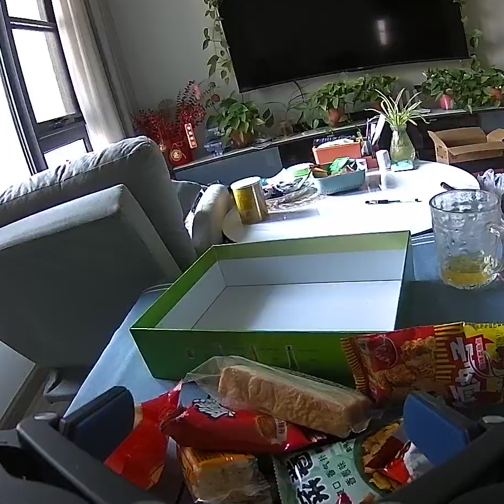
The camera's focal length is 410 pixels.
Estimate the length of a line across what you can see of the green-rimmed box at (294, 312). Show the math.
Actual size ≈ 29.7 cm
Edges: (134, 323), (397, 306)
Apparent size = √((397 − 134)² + (323 − 306)²) = 264 px
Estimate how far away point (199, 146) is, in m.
2.460
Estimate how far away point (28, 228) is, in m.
0.645
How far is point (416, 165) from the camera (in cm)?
128.0
